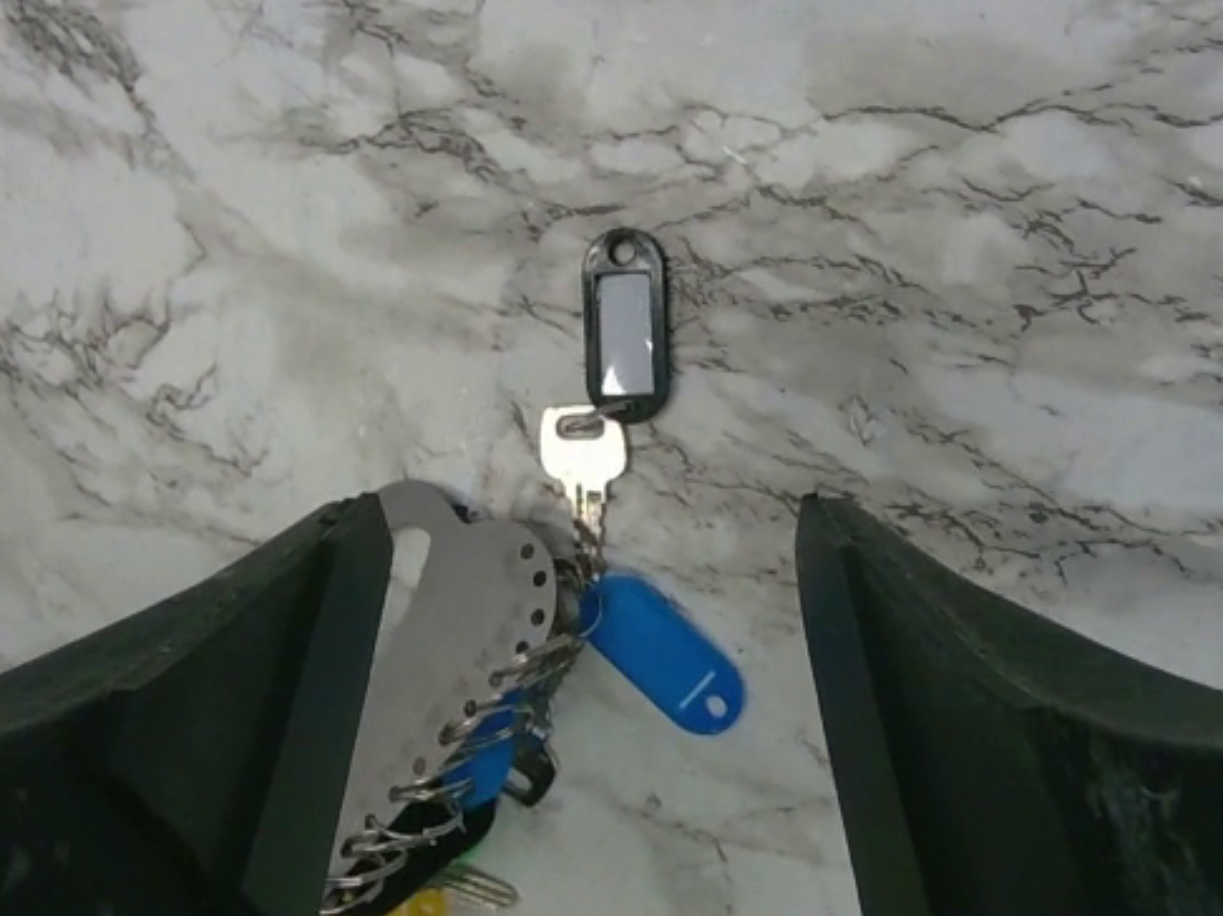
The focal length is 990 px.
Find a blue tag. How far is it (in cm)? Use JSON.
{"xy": [647, 637], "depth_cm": 24.6}
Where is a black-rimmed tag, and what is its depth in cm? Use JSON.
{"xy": [625, 348], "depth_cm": 24.8}
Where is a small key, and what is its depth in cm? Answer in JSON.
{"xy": [580, 441], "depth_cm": 25.8}
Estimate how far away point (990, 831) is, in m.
0.071
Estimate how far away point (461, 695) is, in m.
0.240
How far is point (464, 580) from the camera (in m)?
0.256
